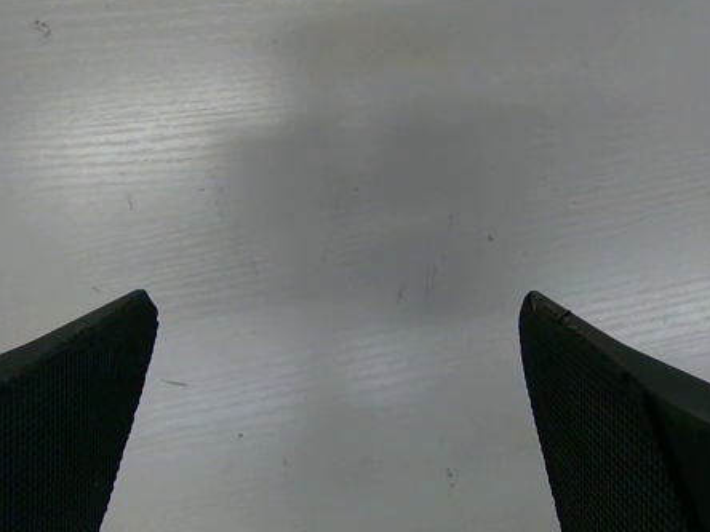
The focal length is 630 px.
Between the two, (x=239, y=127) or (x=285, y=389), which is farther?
(x=285, y=389)

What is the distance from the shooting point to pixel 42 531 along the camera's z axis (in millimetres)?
99

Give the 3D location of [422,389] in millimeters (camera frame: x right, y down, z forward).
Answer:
(34, 61, 316)

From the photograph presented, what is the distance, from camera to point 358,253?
29.5cm

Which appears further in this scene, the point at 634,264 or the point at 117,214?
the point at 634,264

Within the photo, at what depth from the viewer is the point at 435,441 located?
1.063 ft

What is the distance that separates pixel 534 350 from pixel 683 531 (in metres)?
0.062

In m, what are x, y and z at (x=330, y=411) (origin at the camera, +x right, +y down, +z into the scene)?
(-0.012, 0.071, 0.315)

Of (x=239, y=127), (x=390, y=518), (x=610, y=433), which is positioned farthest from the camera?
(x=390, y=518)

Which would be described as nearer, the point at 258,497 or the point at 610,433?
the point at 610,433

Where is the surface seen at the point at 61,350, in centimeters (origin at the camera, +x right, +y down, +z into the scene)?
(-4.9, 1.4, 10.5)

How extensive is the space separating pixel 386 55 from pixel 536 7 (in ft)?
0.233

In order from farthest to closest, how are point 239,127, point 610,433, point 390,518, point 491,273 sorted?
point 390,518 → point 491,273 → point 239,127 → point 610,433

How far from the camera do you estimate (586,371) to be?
0.105m

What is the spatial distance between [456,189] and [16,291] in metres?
0.207

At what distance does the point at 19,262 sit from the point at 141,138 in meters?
0.080

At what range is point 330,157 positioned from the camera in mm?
283

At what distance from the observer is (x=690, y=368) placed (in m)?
0.326

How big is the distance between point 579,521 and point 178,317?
0.223 metres

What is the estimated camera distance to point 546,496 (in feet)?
1.109

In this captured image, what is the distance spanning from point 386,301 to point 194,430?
113mm

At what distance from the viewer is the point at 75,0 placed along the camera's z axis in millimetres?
257

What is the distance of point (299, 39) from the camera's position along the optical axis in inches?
10.58
